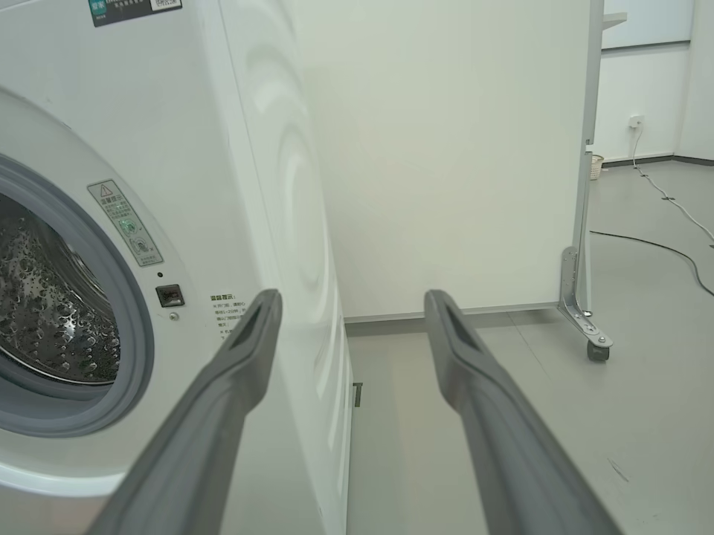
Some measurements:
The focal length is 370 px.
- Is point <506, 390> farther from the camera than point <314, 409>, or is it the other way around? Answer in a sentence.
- Point <314, 409> lies farther out.
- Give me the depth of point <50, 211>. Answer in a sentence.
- Its depth is about 11.7 inches.
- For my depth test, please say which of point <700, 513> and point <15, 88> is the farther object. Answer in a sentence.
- Point <700, 513> sits farther back.
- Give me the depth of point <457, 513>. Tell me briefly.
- 22.9 inches.
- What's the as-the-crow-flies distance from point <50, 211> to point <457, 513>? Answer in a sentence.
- The distance is about 27.0 inches.
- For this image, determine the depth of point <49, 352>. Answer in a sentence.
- I'd say 23.3 inches.
